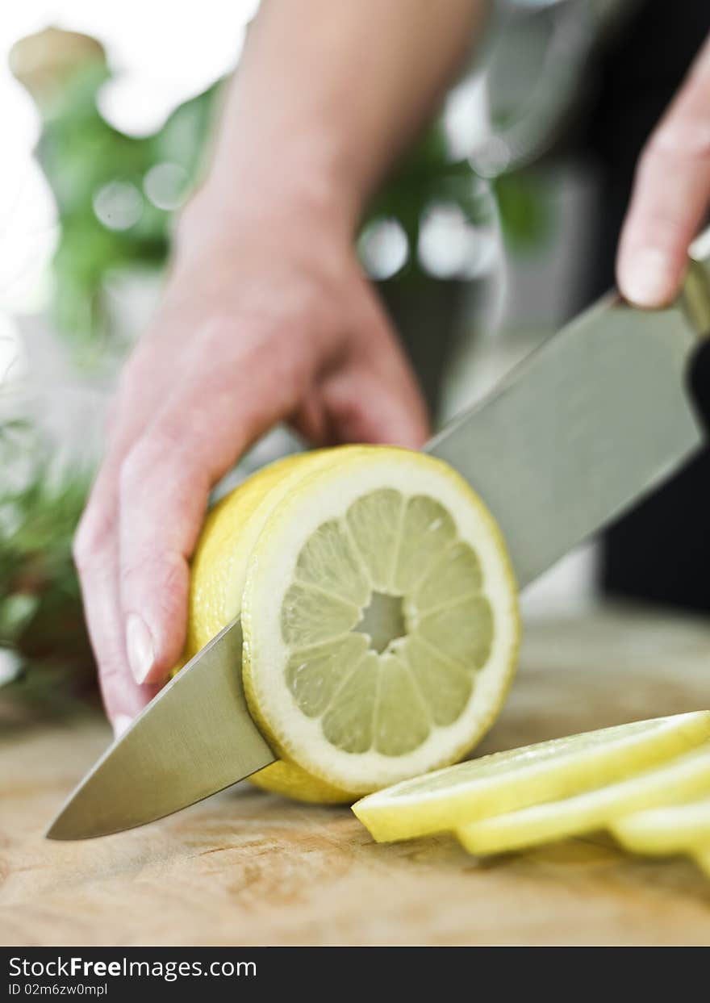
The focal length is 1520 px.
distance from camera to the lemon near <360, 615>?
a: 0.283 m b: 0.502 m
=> a
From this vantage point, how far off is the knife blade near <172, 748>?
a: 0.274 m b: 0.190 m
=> a
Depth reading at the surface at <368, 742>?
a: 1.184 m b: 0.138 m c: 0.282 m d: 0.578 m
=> c
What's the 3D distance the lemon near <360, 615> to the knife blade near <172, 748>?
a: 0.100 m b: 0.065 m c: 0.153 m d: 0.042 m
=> d
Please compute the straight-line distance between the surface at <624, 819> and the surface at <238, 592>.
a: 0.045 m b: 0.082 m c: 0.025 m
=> b
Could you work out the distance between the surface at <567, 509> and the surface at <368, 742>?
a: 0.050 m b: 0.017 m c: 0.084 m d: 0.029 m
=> c
